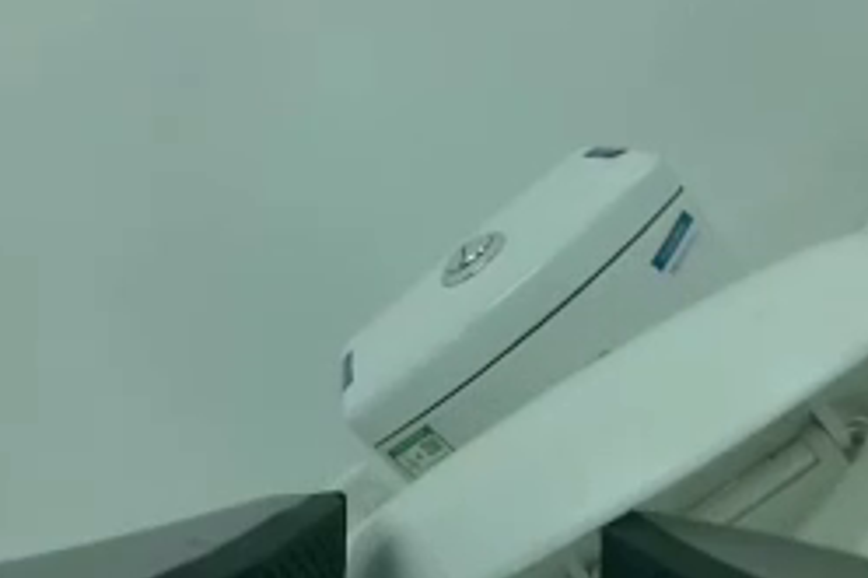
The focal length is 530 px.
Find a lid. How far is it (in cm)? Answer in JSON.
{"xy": [551, 239], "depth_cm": 40.5}
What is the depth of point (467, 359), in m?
0.386
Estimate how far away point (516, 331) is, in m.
0.386
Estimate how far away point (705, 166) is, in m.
0.824
